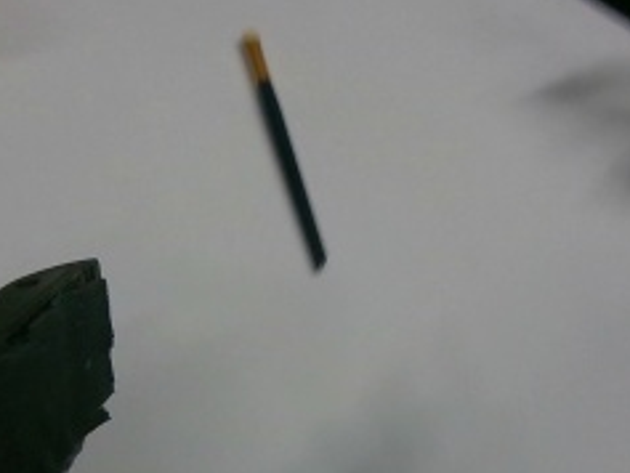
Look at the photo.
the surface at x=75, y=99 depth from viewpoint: 0.233 meters.
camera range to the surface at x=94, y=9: 0.281 meters.
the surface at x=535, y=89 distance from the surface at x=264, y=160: 0.232 meters.
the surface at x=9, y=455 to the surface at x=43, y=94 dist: 0.195 meters.
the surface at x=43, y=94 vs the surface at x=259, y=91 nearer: The surface at x=43, y=94.
